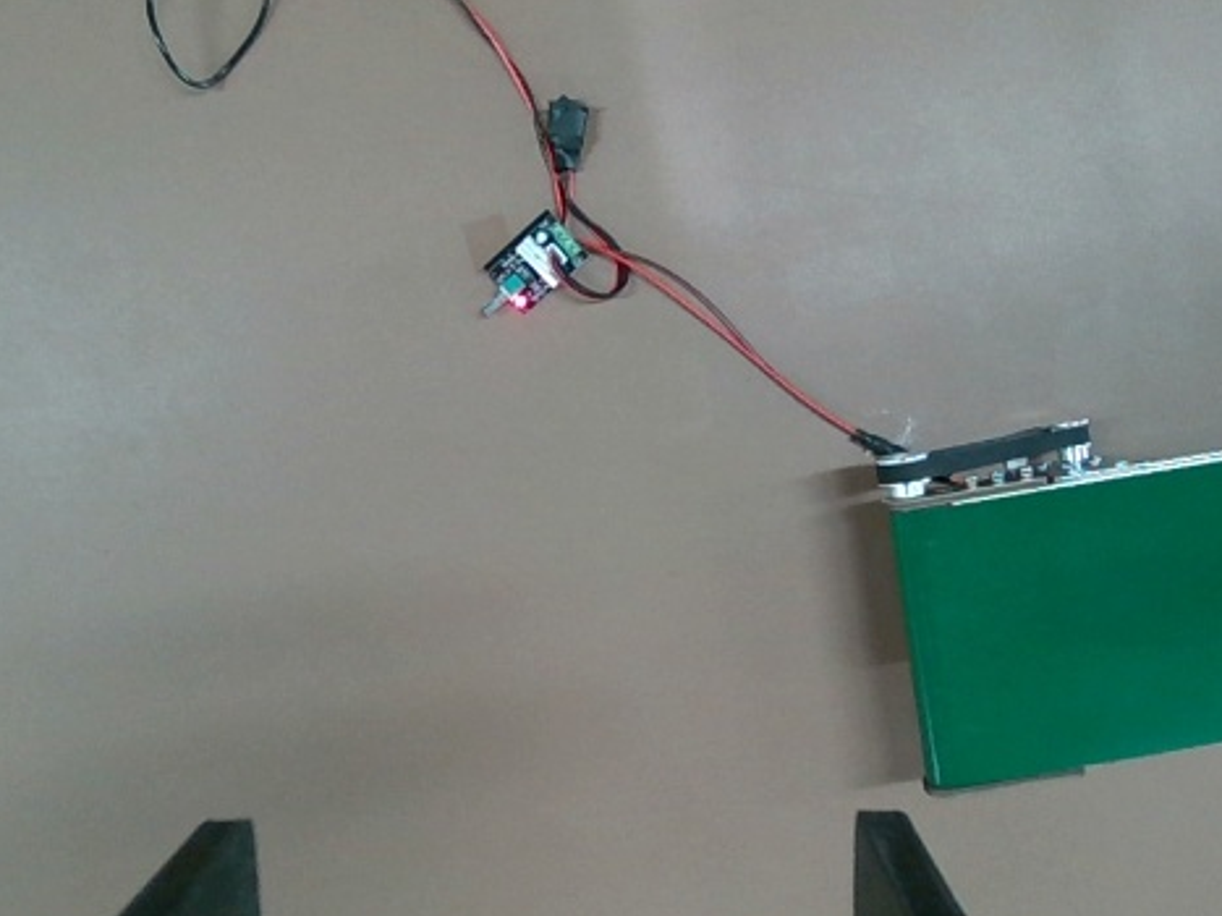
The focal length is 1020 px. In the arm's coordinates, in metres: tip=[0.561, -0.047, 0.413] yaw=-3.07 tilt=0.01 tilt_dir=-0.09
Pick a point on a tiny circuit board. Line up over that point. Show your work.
Tiny circuit board: pixel (545, 249)
Where the gripper would land: (613, 501)
Error right in the picture: about -0.034 m
Error up in the picture: about 0.142 m
Picture right, in the arm's axes = (cos(yaw), sin(yaw)) = (cos(-3.07), sin(-3.07)) = (-0.997, -0.072)
Picture up, in the arm's axes = (-sin(yaw), cos(yaw)) = (0.072, -0.997)
Move = error right * picture right + error up * picture up = -0.034 * (-0.997, -0.072) + 0.142 * (0.072, -0.997) = (0.044, -0.139) m
Target = tip + move = (0.561, -0.047) + (0.044, -0.139) = (0.605, -0.186) m
Distance to move = sqrt(0.044^2 + (-0.139)^2) = 0.146 m
Lined up to begin with (within 0.02 m)? 0.146 >= 0.02, so no
